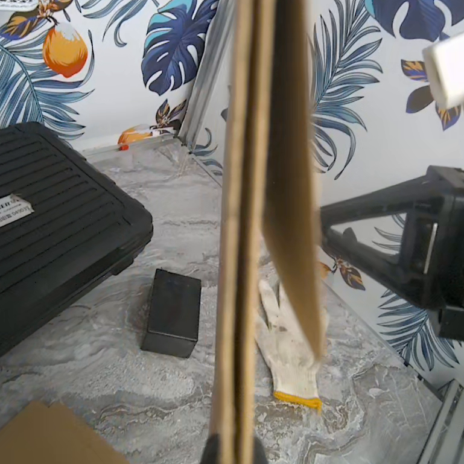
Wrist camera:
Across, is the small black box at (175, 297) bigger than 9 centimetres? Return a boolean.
False

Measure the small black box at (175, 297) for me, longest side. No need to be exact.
About 11 centimetres

